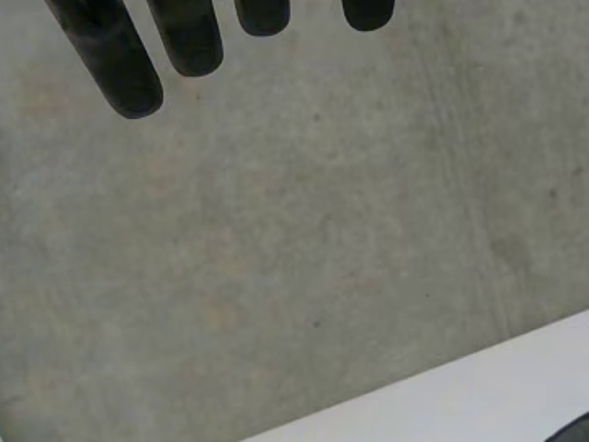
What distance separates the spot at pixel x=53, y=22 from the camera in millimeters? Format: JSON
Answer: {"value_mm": 659}
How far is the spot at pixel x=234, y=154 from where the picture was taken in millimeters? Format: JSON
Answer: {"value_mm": 691}
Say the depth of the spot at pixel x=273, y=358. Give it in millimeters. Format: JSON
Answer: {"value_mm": 730}
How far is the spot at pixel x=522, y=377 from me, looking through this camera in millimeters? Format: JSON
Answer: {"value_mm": 645}
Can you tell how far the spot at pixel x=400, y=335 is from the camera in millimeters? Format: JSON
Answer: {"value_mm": 739}
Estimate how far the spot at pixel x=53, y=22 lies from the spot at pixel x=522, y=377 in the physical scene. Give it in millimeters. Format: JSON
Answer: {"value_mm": 589}
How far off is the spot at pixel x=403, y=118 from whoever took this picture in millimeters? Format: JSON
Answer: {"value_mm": 699}
